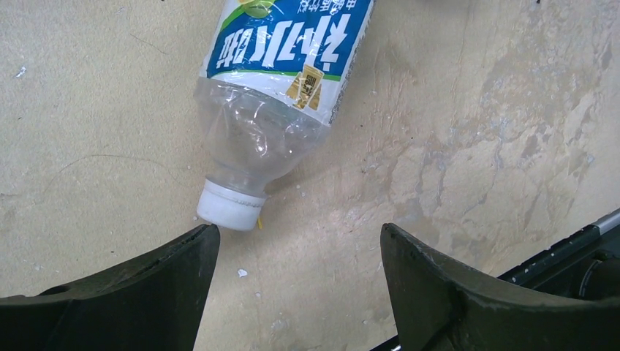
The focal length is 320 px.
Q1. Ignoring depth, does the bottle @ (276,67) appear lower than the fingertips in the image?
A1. no

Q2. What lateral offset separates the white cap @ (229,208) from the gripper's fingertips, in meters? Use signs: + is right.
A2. -0.031

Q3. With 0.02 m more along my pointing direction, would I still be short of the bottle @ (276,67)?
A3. yes

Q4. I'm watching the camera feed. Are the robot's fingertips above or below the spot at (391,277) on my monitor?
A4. above

